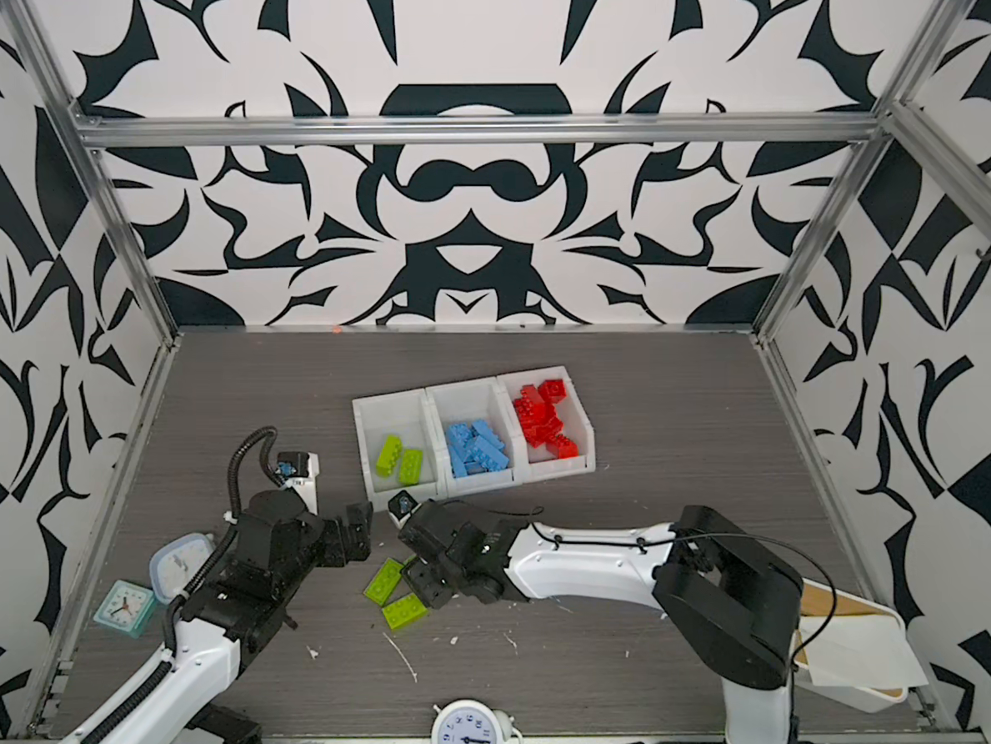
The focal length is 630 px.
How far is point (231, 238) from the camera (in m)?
1.121
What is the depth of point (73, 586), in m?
0.958
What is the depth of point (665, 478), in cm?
104.1
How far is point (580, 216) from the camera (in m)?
1.103
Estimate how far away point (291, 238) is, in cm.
112.7
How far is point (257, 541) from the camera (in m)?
0.631
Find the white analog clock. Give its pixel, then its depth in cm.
(470, 736), 76.4 cm
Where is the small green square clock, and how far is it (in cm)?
(128, 605), 87.2 cm
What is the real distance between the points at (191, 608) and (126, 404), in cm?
67.9
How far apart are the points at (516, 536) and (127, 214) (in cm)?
87.4
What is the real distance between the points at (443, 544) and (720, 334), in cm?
85.6
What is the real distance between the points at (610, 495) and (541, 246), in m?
0.456
